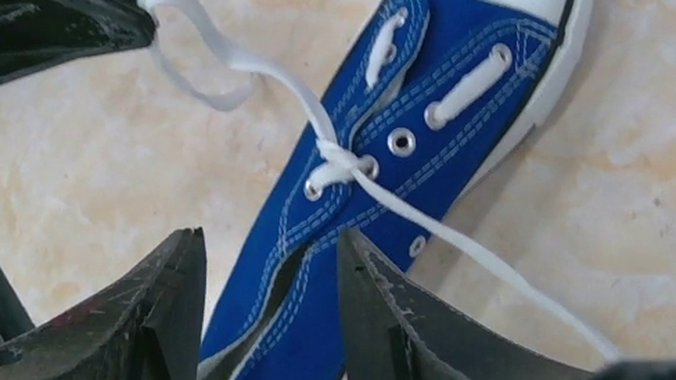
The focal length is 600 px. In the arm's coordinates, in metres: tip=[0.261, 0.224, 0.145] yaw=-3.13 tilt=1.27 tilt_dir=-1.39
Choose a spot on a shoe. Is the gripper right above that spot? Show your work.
Shoe: pixel (464, 54)
Where the gripper would land: (417, 302)
Gap right in the picture: about 0.041 m
Gap up in the picture: about 0.080 m
Picture right, in the arm's axes = (cos(yaw), sin(yaw)) = (cos(-3.13), sin(-3.13)) = (-1.000, -0.012)
Picture up, in the arm's axes = (-sin(yaw), cos(yaw)) = (0.012, -1.000)
Move = gap right * picture right + gap up * picture up = 0.041 * (-1.000, -0.012) + 0.080 * (0.012, -1.000) = (-0.040, -0.080) m
Goal = tip + move = (0.261, 0.224) + (-0.040, -0.080) = (0.221, 0.144) m
Length of the move = sqrt((-0.040)^2 + (-0.080)^2) = 0.089 m
Lined up (within 0.02 m)? 0.089 >= 0.02, so no
